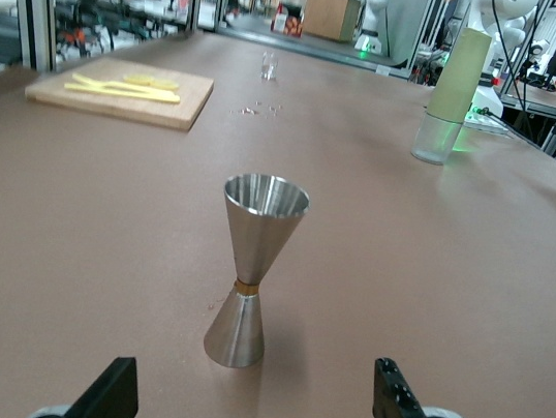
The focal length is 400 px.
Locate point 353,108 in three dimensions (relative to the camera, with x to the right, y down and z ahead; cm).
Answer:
(20.0, -26.4, 105.2)

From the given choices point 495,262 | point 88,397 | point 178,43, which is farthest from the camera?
point 178,43

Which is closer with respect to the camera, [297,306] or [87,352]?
[87,352]

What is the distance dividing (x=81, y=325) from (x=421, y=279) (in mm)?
302

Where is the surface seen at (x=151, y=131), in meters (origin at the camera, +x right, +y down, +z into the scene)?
(-0.185, -0.112, 0.587)

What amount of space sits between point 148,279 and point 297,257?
13.9 centimetres

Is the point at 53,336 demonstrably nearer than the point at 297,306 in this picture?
Yes

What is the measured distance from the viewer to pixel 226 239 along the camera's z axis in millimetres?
385

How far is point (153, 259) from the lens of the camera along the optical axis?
33.5cm

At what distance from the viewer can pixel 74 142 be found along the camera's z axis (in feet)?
1.649

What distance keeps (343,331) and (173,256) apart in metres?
0.156

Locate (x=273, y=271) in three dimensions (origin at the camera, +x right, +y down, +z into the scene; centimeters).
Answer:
(-0.4, 5.6, 35.5)

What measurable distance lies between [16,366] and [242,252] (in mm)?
144

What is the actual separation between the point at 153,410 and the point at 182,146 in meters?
0.404

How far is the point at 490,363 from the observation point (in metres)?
0.307

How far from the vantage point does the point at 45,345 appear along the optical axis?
0.792ft

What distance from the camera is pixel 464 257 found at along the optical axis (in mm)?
455

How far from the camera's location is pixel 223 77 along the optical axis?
1.041m

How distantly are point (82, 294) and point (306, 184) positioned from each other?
326mm

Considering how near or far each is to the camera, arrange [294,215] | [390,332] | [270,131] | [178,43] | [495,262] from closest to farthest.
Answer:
[294,215] < [390,332] < [495,262] < [270,131] < [178,43]

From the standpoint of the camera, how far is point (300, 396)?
0.809 feet

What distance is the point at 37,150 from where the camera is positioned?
0.461 metres

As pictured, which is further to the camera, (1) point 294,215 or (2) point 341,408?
(2) point 341,408
